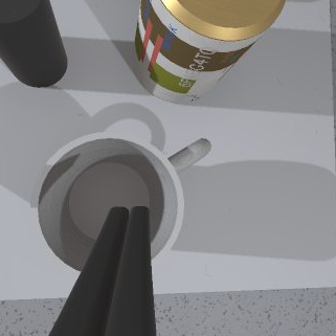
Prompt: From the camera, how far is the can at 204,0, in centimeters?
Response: approximately 14.0 centimeters

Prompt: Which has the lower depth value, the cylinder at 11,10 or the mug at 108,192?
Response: the cylinder

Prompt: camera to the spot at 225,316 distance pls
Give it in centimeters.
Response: approximately 24.2 centimeters

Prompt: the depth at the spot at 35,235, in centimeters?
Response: approximately 12.4 centimeters

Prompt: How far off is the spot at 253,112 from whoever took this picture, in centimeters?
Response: approximately 26.1 centimeters

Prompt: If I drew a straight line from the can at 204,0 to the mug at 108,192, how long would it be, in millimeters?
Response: approximately 146 millimeters

